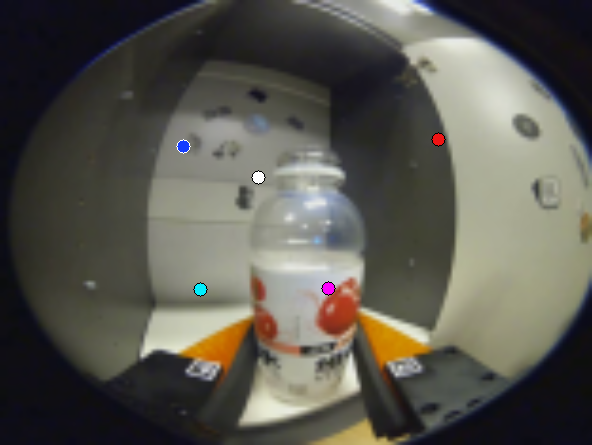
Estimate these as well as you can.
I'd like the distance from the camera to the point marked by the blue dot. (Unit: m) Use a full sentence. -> The depth of the point marked by the blue dot is 0.295 metres.
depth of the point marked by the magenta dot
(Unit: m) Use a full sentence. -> The distance between the lens and the point marked by the magenta dot is 0.081 metres.
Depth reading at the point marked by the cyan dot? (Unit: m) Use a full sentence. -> Seen from the camera, the point marked by the cyan dot lies at a depth of 0.302 metres.
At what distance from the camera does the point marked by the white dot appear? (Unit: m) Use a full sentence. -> The point marked by the white dot is at a depth of 0.361 metres.
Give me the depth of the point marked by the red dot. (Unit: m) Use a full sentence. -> The camera is separated from the point marked by the red dot by 0.204 metres.
